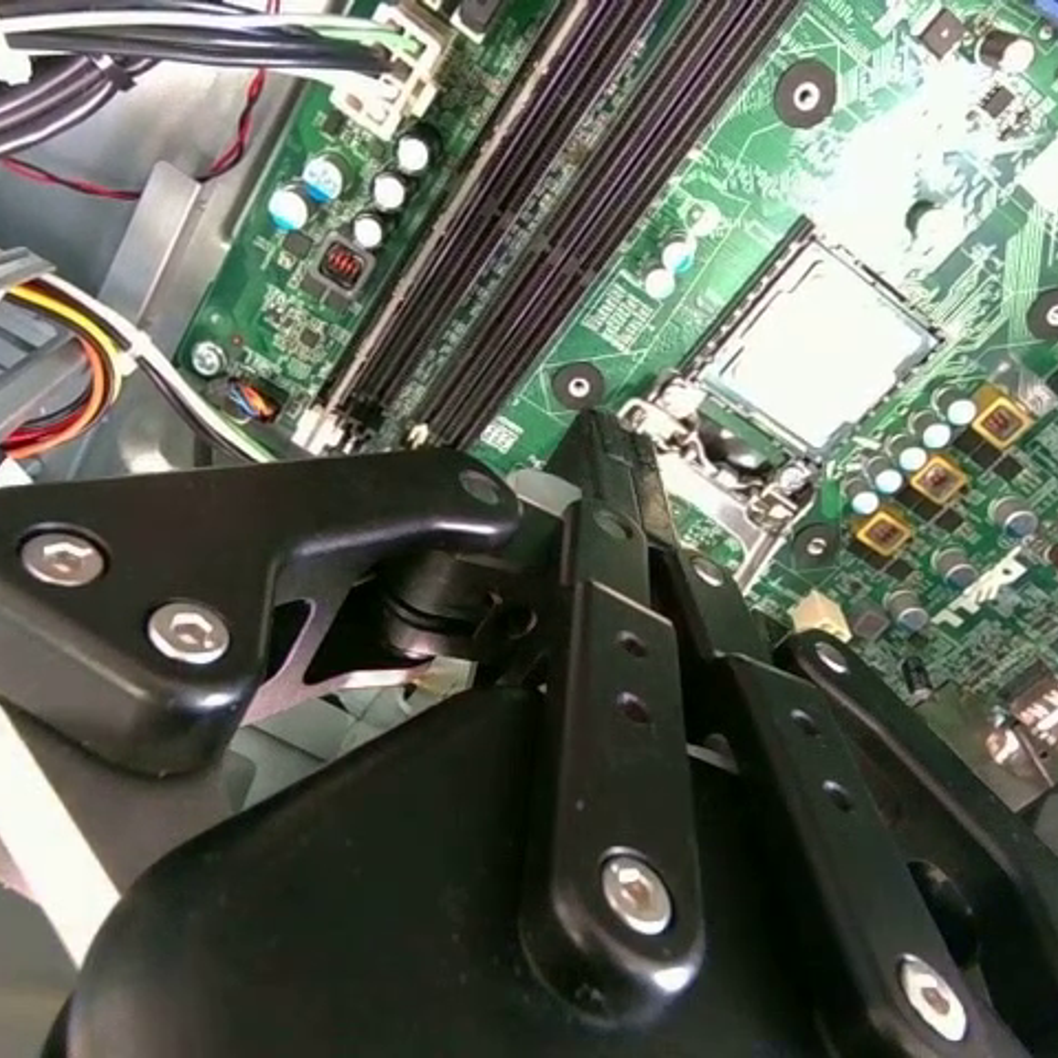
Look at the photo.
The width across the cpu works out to 37 millimeters.
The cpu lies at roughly 190 millimeters from the camera.
